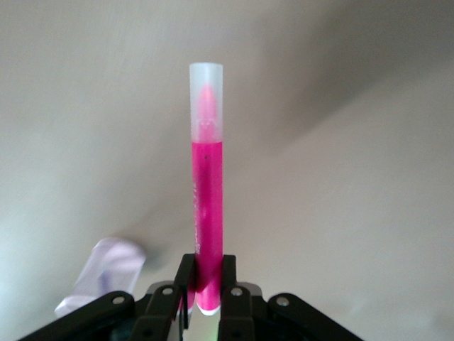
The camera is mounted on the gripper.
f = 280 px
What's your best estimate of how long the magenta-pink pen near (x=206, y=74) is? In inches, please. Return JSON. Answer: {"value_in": 5.0}
